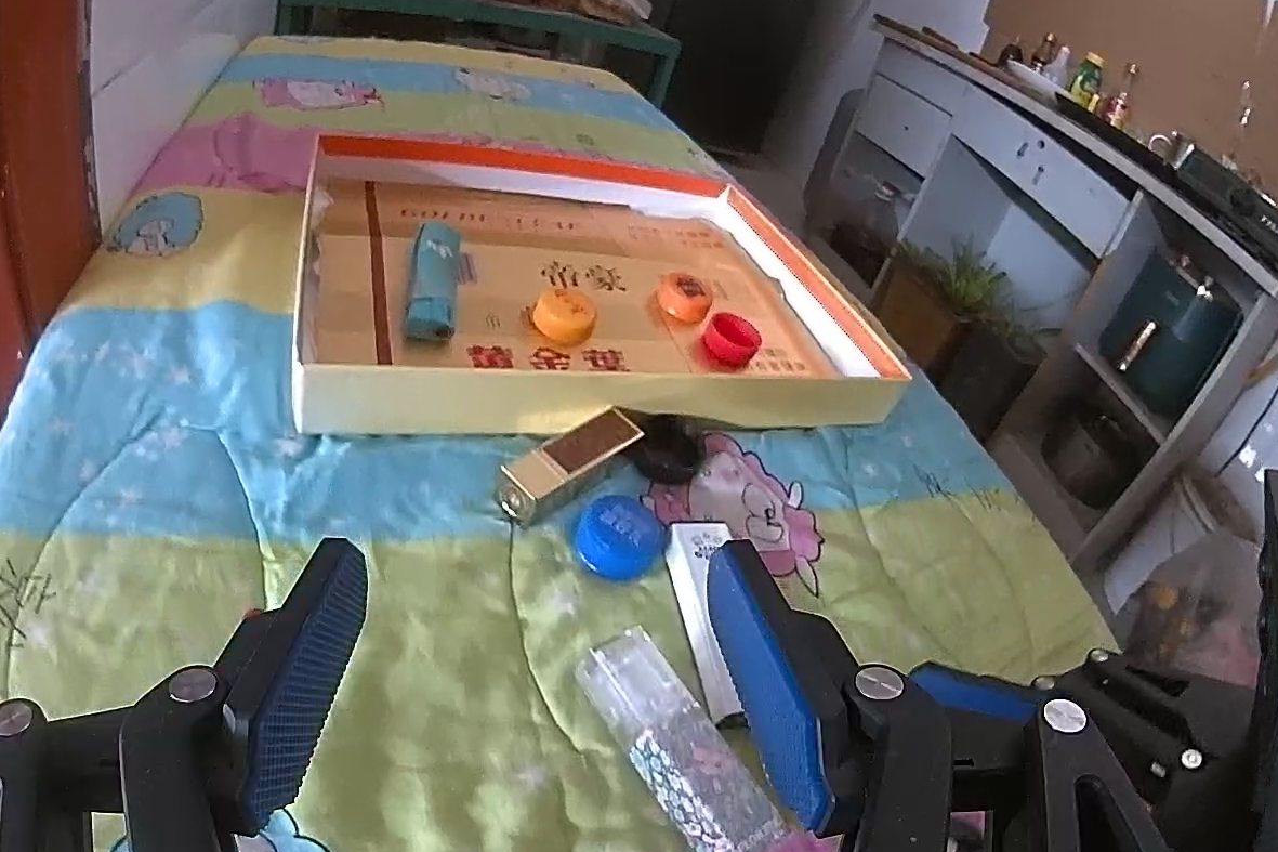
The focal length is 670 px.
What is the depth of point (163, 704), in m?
0.067
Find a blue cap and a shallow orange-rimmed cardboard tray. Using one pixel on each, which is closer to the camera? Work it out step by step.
Blue cap: at (616, 534), depth ≈ 22.1 cm
Shallow orange-rimmed cardboard tray: at (587, 407), depth ≈ 26.2 cm
Comparison: 22.1 < 26.2
Closer to the camera: blue cap
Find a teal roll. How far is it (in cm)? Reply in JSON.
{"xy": [431, 277], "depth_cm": 30.6}
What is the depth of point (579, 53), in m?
2.202
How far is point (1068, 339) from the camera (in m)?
1.017
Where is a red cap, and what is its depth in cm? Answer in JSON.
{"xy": [732, 338], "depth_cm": 35.2}
